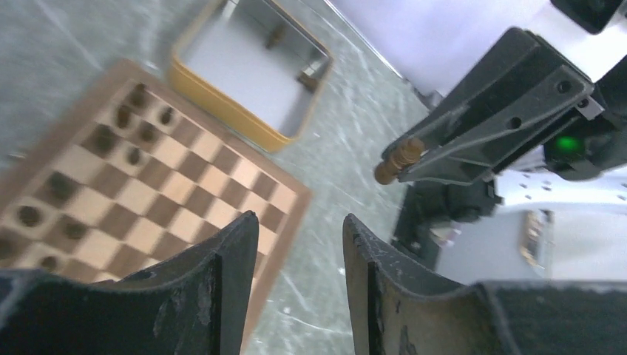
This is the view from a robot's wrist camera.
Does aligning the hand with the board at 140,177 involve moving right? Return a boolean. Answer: false
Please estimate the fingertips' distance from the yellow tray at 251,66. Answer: My estimate: 15.2 inches.
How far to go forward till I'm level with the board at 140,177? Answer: The board at 140,177 is 5.3 inches ahead.
